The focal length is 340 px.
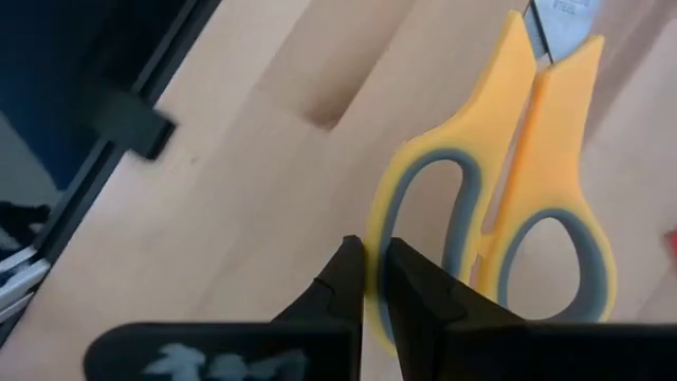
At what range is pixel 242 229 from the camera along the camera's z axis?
0.522 feet

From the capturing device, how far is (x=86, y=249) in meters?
0.176

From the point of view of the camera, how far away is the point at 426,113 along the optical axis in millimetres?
148

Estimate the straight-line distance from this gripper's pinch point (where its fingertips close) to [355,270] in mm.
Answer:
30

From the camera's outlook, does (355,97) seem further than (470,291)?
Yes

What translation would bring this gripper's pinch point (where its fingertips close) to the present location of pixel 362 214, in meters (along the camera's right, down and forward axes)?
(-0.001, -0.009, 0.039)

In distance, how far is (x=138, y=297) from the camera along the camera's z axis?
0.167m

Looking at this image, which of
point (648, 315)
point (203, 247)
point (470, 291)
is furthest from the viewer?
point (203, 247)

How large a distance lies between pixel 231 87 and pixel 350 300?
0.454 feet

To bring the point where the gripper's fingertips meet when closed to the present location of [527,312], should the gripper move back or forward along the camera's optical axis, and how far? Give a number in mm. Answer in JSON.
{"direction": "forward", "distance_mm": 22}

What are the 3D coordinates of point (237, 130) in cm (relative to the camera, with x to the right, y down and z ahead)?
(-5.0, -3.0, 16.6)

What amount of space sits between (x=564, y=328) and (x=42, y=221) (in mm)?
232

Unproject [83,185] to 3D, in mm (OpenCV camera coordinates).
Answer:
(-135, -3, 177)

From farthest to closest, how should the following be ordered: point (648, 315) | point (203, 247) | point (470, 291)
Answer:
point (203, 247), point (648, 315), point (470, 291)

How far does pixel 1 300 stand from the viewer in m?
0.170

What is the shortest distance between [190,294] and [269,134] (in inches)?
3.31

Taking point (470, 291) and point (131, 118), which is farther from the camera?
point (131, 118)

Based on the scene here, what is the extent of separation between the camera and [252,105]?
0.166 metres

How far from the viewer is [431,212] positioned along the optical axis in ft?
0.468

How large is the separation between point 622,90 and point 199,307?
203 mm

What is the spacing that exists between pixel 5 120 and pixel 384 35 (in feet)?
0.670

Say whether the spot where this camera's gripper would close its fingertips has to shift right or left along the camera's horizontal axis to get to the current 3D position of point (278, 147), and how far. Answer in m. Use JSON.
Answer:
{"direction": "left", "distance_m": 0.039}

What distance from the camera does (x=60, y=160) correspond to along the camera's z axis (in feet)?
0.583

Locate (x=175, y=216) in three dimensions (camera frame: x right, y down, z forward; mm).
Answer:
(-81, 12, 167)

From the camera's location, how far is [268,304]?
153mm

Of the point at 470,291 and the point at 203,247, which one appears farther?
the point at 203,247

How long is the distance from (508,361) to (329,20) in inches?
6.42
